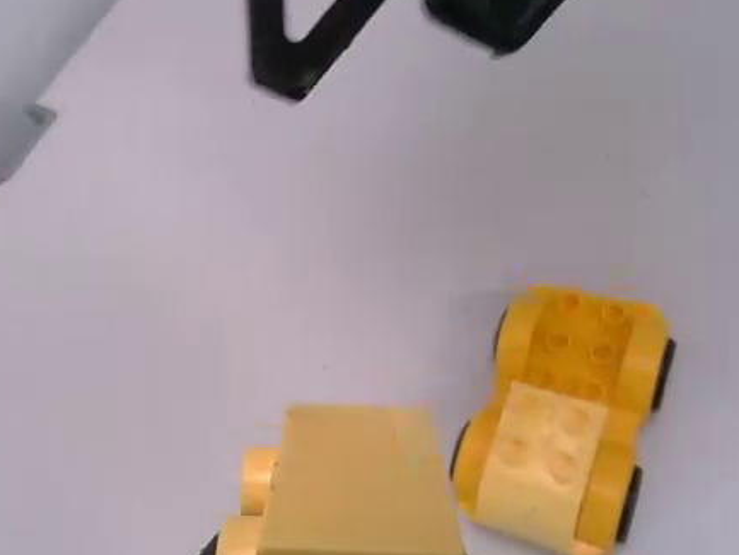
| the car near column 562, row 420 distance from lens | 0.22 m |
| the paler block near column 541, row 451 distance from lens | 0.21 m |
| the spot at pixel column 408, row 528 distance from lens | 0.06 m |
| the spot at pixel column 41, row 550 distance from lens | 0.29 m |
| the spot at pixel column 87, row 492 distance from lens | 0.30 m |
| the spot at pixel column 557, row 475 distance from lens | 0.21 m |
